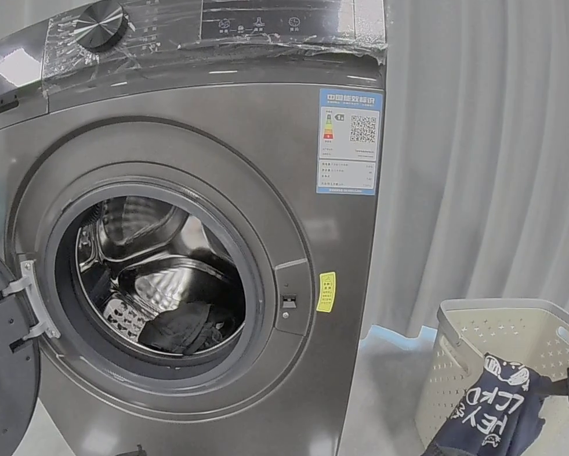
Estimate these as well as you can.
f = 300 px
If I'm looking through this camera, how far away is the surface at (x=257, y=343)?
Along the camera's viewing axis, the surface at (x=257, y=343) is 39.2 cm out.
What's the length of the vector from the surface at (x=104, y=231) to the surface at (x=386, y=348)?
The real-world distance between the surface at (x=104, y=231) and the surface at (x=386, y=348) is approximately 96.5 cm.
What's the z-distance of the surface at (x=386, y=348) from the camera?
From the lens, the surface at (x=386, y=348) is about 98.7 cm away.
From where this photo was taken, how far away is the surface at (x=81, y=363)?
Seen from the camera, the surface at (x=81, y=363) lies at a depth of 40.4 cm.
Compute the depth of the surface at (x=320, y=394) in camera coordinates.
The range from the camera to the surface at (x=320, y=394) is 41.2 cm.
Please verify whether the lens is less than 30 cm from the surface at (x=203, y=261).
Nope.
